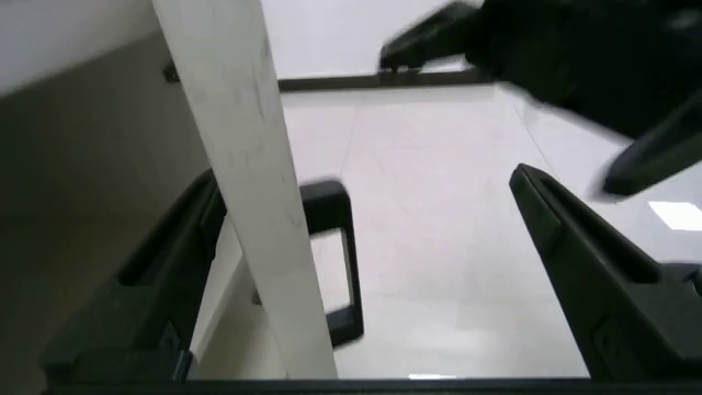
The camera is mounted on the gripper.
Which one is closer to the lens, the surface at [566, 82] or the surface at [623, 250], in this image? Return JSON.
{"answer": "surface at [623, 250]"}
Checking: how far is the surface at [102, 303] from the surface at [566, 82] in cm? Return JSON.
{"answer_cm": 18.1}
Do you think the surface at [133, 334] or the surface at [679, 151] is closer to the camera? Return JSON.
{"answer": "surface at [133, 334]"}
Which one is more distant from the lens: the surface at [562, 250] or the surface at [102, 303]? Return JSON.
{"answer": "surface at [562, 250]"}
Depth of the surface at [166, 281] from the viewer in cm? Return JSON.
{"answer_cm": 8.0}
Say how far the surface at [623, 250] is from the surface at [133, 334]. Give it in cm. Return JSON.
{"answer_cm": 11.0}
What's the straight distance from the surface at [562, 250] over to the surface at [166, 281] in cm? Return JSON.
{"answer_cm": 10.1}
